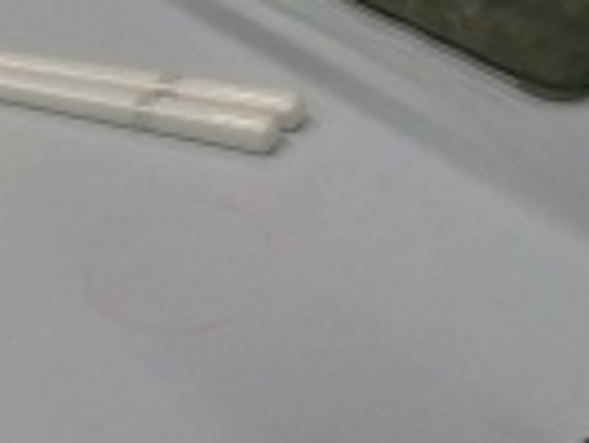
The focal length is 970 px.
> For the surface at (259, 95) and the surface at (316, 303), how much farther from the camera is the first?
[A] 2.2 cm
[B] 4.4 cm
B
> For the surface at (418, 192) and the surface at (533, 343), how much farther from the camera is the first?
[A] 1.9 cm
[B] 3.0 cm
B
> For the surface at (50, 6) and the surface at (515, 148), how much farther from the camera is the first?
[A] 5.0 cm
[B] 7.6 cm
A
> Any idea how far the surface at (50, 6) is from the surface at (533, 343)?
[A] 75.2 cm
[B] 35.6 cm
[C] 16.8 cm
C
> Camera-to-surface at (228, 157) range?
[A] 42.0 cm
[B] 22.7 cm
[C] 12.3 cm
B
